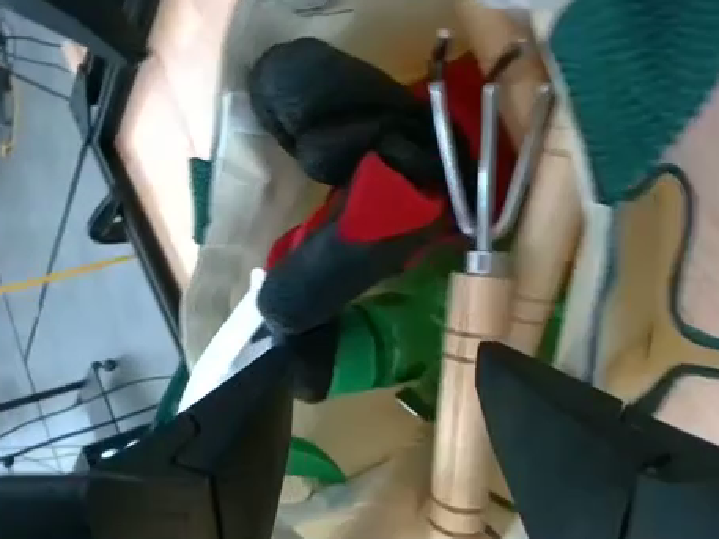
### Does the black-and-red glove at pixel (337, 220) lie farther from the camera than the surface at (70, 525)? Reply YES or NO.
YES.

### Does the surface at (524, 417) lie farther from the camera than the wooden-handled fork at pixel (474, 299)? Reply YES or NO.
NO.

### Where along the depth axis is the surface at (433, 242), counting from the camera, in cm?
14.1 centimetres.

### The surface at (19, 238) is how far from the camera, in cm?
392.8 centimetres.

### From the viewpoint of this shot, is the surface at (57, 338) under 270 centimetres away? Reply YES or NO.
NO.

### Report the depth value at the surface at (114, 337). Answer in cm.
286.6 centimetres.

